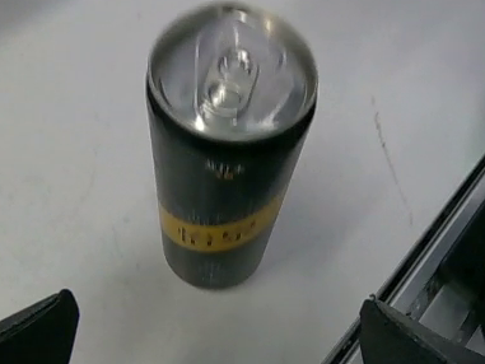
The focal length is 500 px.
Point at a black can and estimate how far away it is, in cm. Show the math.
Location: (231, 70)
Edges: (153, 145), (301, 145)
Size in the image = 301 - 153 = 148 px
Actual size ≈ 4.9 cm
Depth = focal length · actual size / size in the image = 500 · 4.9 / 148 = 16.6 cm
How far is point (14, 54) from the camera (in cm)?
32.7
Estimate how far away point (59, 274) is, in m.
0.272
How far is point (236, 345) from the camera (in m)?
0.269
